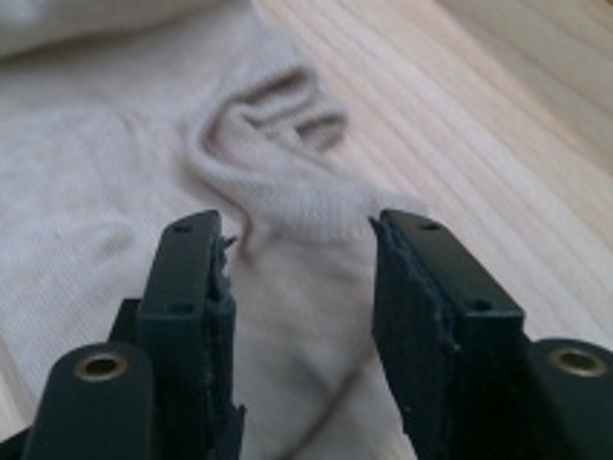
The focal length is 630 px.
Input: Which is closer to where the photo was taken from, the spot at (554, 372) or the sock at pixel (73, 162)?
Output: The spot at (554, 372)
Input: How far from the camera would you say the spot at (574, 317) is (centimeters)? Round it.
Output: 14 cm
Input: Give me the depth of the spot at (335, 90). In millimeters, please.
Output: 157 mm
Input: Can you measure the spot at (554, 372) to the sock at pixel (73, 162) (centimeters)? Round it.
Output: 10 cm
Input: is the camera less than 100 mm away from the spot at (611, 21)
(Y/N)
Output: N
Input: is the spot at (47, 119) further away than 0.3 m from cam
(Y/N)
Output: N
